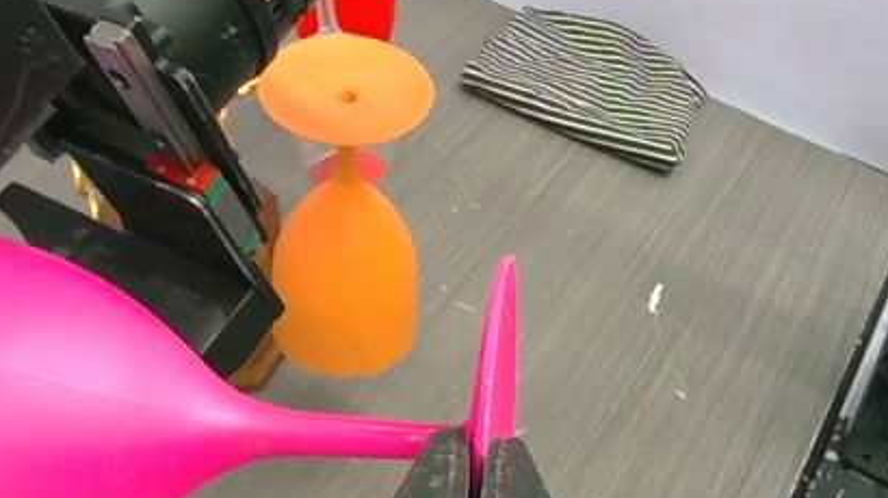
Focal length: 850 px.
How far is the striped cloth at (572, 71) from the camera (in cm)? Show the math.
True size ≈ 21.1 cm
Endpoints: (494, 36), (691, 124)
Size in the image = √((691 − 494)² + (124 − 36)²) = 216 px
Depth = focal length × true size / size in the image = 850 × 21.1 / 216 = 83.0 cm
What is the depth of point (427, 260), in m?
0.665
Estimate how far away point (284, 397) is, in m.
0.576
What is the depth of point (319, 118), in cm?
35.6
